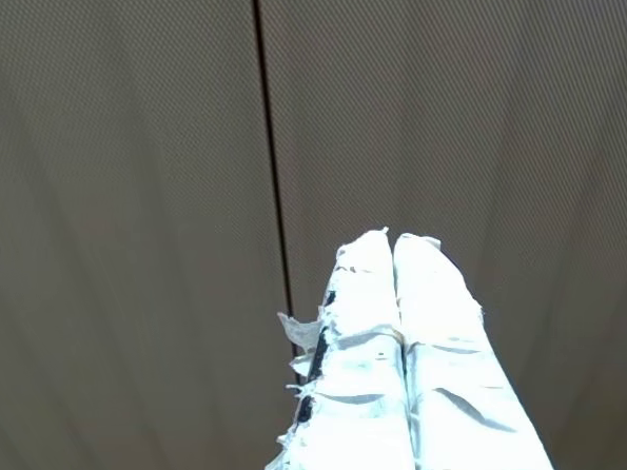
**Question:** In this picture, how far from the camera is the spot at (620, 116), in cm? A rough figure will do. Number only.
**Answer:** 30

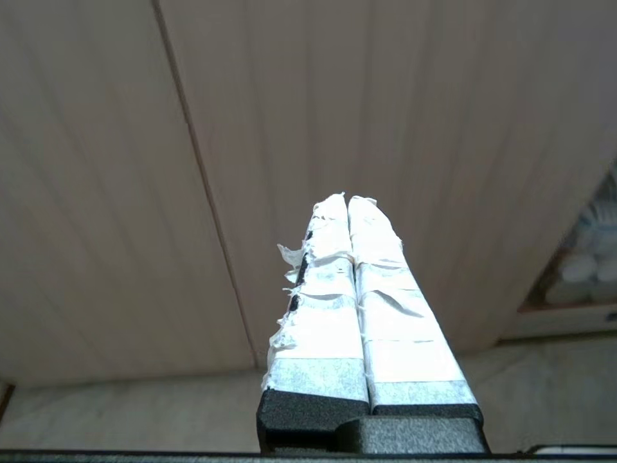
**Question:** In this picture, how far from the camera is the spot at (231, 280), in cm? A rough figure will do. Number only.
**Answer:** 54

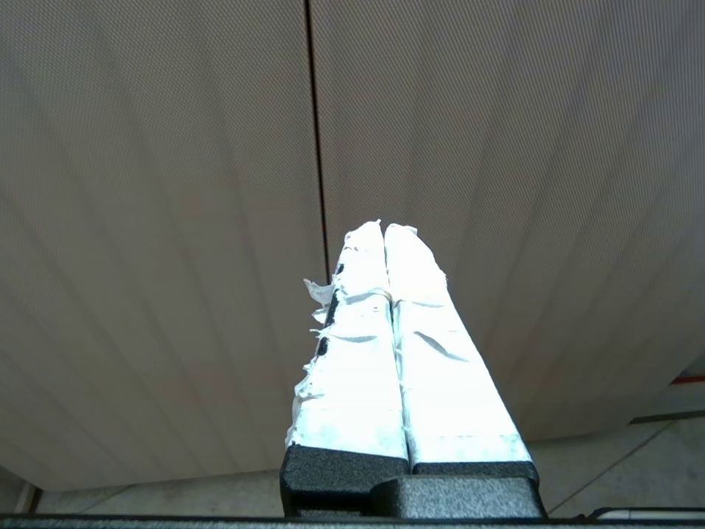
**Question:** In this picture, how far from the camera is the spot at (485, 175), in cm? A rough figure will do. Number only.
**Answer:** 31

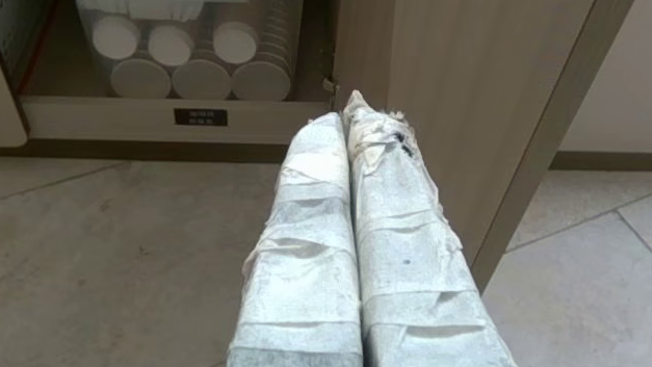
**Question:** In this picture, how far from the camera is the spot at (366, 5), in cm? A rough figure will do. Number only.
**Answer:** 63

